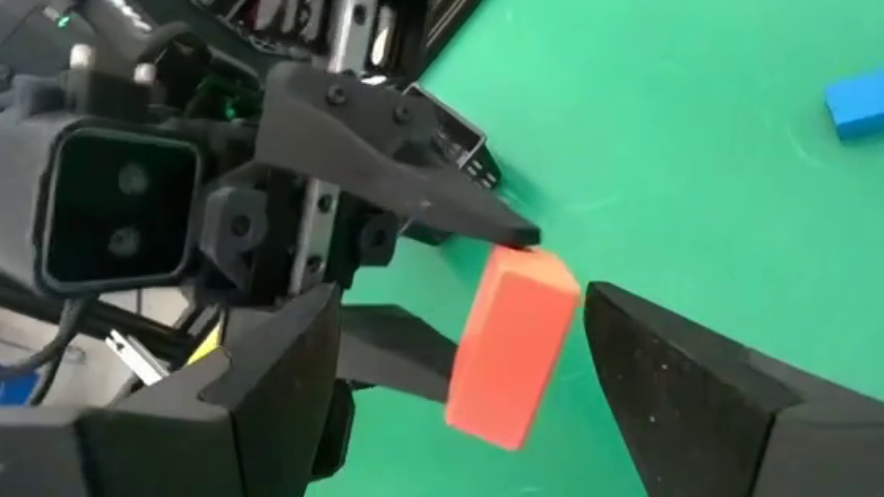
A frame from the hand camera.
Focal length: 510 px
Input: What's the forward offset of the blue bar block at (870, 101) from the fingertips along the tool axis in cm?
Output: 17 centimeters
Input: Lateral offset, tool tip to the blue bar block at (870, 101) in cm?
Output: 22 centimeters right
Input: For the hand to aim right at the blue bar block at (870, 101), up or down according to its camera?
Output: up
